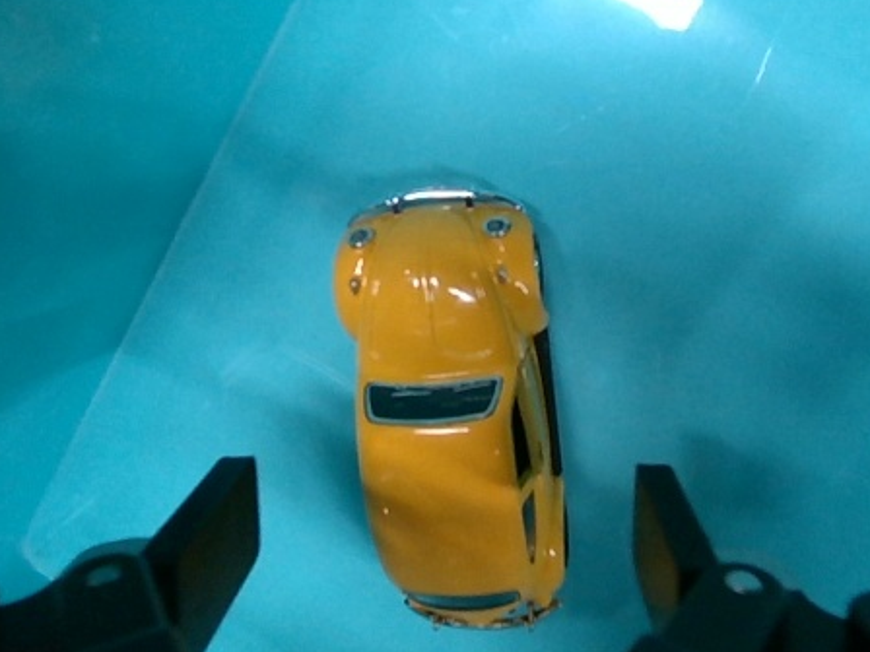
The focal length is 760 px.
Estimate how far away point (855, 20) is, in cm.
16.6
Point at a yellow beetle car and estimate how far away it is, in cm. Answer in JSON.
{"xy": [451, 400], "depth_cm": 16.4}
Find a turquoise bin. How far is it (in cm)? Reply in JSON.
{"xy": [63, 49], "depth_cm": 12.1}
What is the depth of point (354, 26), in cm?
18.1
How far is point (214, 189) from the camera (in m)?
0.195
